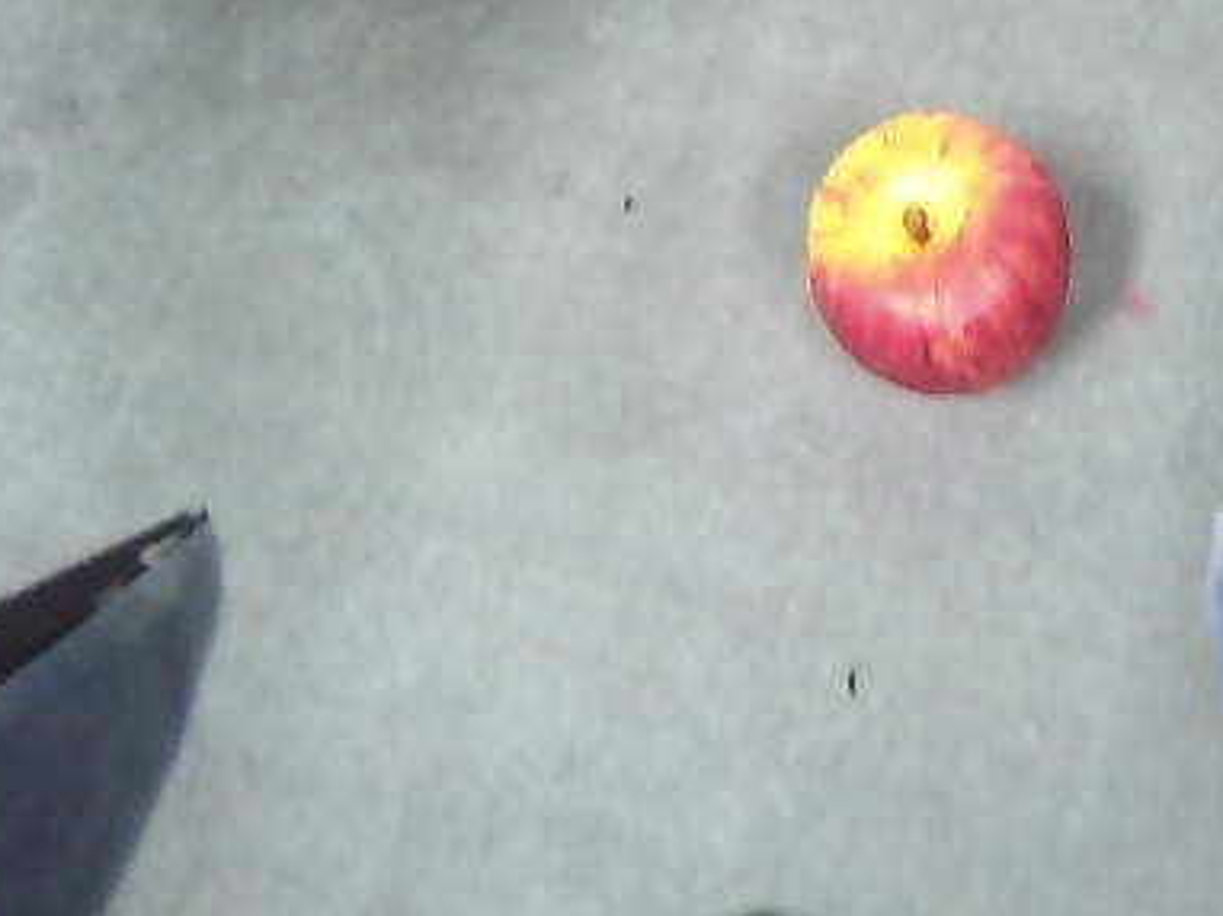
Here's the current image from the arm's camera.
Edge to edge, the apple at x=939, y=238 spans 0.066 metres.
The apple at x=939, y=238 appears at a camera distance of 0.367 metres.
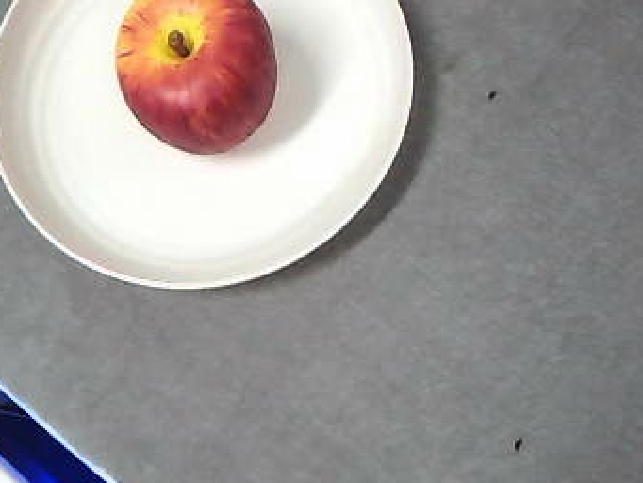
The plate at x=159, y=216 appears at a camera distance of 0.407 metres.
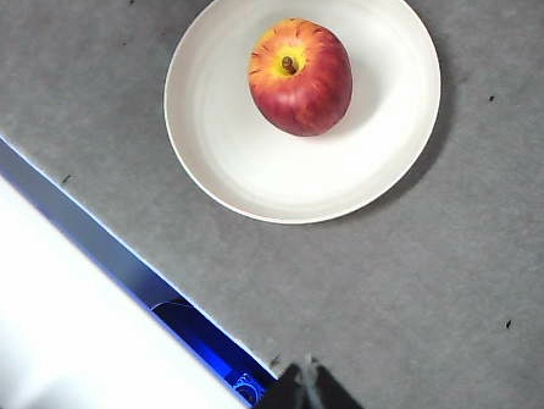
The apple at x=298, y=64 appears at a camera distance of 0.361 metres.
